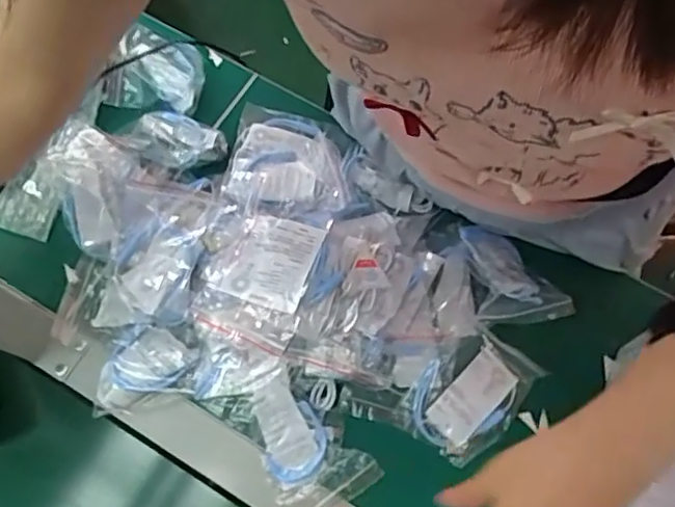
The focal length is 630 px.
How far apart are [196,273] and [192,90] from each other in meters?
0.183

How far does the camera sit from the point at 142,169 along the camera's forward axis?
0.576 metres

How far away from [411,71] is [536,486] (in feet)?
0.737

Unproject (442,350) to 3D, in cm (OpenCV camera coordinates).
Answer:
(8.8, 8.1, 52.7)

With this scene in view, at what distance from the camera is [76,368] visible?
1.744ft

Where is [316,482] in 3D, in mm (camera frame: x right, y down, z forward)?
(-17, 181, 498)

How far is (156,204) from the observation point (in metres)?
0.577

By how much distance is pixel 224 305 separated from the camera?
0.510 metres

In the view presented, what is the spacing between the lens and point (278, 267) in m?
0.510

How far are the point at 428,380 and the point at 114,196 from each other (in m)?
0.311

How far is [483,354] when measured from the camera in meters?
0.536

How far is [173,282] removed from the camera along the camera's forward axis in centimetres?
52.3

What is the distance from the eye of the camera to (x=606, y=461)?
32.4cm

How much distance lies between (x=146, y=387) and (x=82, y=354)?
68mm

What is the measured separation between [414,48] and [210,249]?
0.331 metres

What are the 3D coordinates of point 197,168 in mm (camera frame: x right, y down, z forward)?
(-127, -77, 575)

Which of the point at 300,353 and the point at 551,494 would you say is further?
the point at 300,353

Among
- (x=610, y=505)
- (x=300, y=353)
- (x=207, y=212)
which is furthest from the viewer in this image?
(x=207, y=212)

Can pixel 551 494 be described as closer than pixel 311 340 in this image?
Yes

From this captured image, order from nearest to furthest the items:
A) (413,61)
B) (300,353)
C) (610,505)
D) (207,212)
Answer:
(413,61)
(610,505)
(300,353)
(207,212)

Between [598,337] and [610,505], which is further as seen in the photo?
[598,337]

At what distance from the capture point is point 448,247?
21.93 inches

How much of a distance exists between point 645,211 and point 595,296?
0.093 meters
